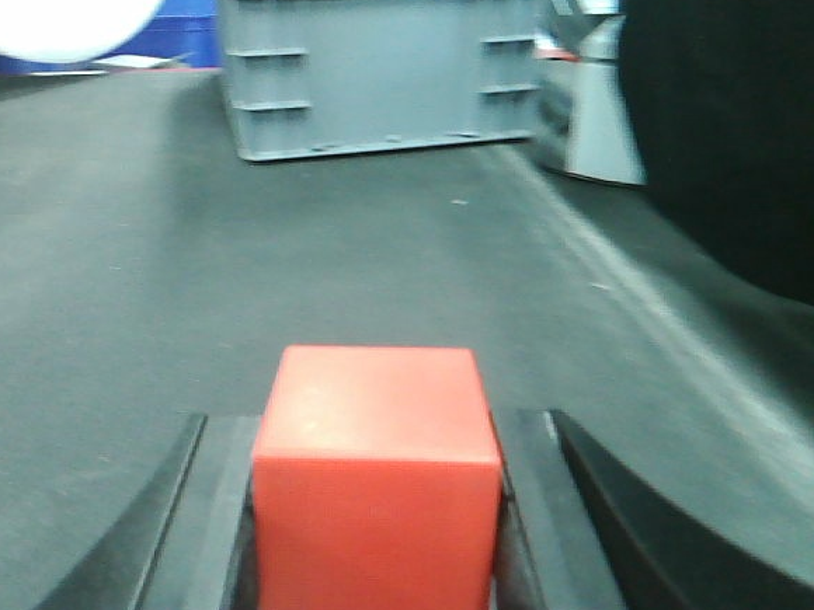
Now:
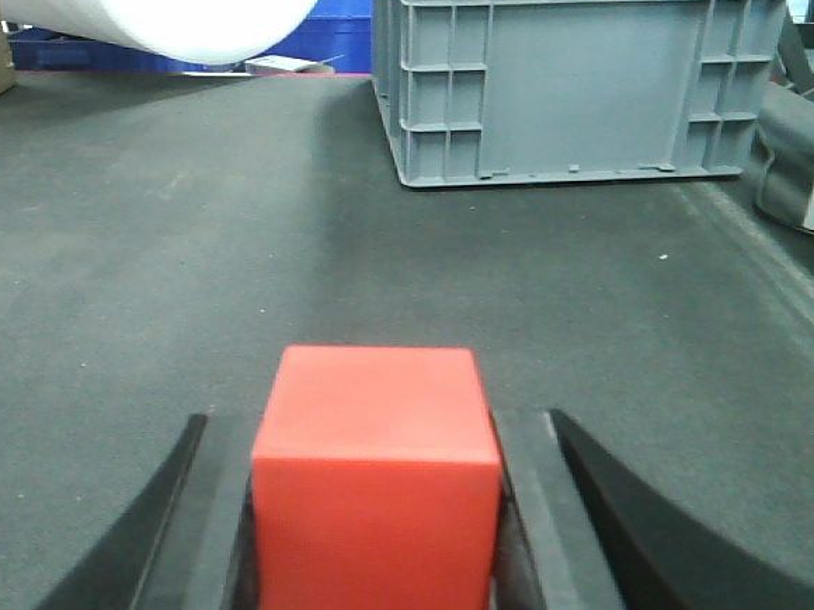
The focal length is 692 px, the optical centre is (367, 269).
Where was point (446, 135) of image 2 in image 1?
[280, 112]
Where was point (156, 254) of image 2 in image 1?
[12, 230]
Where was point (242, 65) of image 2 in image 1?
[92, 64]
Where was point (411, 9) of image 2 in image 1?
[235, 1]
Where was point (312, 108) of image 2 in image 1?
[162, 100]
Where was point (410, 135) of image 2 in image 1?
[247, 113]
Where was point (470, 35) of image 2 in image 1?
[289, 23]
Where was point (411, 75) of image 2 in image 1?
[241, 59]
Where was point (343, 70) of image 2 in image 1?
[195, 67]
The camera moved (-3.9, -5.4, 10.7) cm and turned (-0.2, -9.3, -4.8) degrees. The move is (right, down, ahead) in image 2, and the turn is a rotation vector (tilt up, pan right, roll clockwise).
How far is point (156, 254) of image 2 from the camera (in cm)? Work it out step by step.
Same point in image 1: (12, 230)
Lens distortion: small
With the camera's turn undone = (12, 230) rotated by (0.2, 9.3, 4.8) degrees = (148, 207)
Shift in y = 207 - 254 = -47 px
Pixels from centre = 207 - 269 = -62 px
Depth = (focal length * move down - pixels from centre * move ahead) / shift = (692 * (-5.4) - (-62) * 10.7) / (-47) = (-3736.8 - (-663.4)) / (-47) = -3073.4 / (-47) = 65.4 cm
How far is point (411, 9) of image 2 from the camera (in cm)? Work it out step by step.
Same point in image 1: (235, 1)
Lens distortion: small
With the camera's turn undone = (235, 1) rotated by (0.2, 9.3, 4.8) degrees = (371, -3)
Shift in x = 371 - 411 = -40 px
Pixels from centre = 371 - 367 = 4 px
Depth = (focal length * move right - pixels from centre * move ahead) / shift = (692 * (-3.9) - 4 * 10.7) / (-40) = (-2698.8 - 42.8) / (-40) = -2741.6 / (-40) = 68.5 cm
